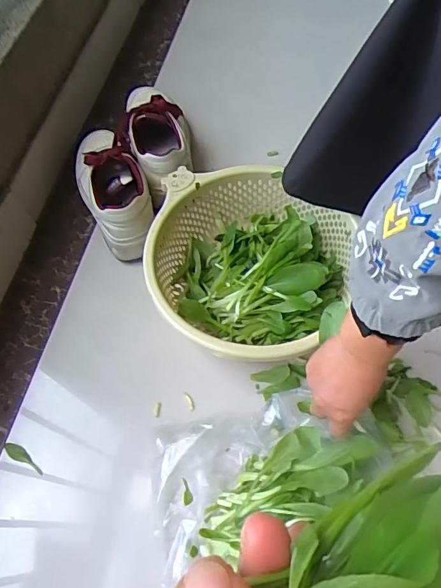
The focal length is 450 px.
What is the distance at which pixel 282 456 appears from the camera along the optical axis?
0.509 meters

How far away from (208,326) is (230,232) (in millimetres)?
166

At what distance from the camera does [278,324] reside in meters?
0.598

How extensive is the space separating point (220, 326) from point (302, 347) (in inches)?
5.24

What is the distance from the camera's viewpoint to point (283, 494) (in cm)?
48.5

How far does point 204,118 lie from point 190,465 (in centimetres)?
101.8

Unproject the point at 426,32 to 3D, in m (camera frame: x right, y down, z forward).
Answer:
(0.170, -0.216, 0.376)

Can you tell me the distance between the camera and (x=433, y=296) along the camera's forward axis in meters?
0.325

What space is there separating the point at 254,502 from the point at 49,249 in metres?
0.516

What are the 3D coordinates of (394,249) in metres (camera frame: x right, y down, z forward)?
(0.124, -0.032, 0.325)

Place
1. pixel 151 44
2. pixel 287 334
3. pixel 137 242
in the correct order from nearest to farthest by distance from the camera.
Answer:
pixel 287 334
pixel 137 242
pixel 151 44

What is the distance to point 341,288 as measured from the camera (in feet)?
2.079

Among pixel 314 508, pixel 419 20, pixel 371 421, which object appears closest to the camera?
pixel 419 20

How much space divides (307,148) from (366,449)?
336 mm

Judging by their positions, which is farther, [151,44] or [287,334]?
[151,44]

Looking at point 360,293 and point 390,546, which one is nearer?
point 390,546

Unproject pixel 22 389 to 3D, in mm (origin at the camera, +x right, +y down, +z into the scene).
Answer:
(-275, 132, 633)

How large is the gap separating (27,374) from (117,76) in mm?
697

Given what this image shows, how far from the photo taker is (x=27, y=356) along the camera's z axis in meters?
0.656

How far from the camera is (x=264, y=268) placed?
23.94 inches

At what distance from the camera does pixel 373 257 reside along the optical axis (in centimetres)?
35.6

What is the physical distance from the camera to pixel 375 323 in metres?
0.375

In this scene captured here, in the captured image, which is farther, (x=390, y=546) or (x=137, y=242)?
(x=137, y=242)
